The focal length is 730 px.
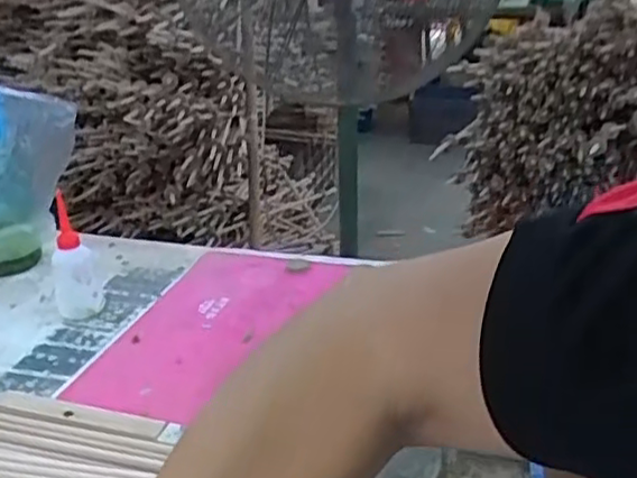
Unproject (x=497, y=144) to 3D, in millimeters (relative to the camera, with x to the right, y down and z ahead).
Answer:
(390, -207, 1602)

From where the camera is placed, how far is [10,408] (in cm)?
79.0

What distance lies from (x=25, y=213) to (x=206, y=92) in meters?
0.731

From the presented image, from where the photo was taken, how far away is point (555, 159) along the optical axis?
156.8 cm

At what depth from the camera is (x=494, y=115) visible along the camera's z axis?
160.3 centimetres

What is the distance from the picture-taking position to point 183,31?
152.1cm

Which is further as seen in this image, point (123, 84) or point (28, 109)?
point (123, 84)

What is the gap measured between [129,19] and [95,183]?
1.225 ft

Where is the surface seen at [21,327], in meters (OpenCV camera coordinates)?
(-0.394, 0.117, 0.968)

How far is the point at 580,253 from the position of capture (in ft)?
0.788

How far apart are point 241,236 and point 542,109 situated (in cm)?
78.1

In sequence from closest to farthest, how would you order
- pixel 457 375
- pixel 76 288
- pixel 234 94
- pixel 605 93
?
pixel 457 375 < pixel 76 288 < pixel 605 93 < pixel 234 94

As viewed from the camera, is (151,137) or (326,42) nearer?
(151,137)

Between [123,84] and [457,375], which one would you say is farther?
[123,84]

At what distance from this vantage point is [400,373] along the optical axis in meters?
0.278

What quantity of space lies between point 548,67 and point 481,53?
0.148 metres

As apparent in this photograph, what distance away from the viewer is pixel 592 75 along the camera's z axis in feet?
4.929

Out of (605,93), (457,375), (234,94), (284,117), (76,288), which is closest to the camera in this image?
(457,375)

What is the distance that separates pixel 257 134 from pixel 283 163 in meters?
0.200

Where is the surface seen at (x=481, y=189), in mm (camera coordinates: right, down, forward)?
(373, -114, 1677)

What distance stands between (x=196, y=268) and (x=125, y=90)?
0.635m

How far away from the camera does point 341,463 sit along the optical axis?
28.4 cm

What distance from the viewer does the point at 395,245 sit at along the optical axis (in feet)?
8.901
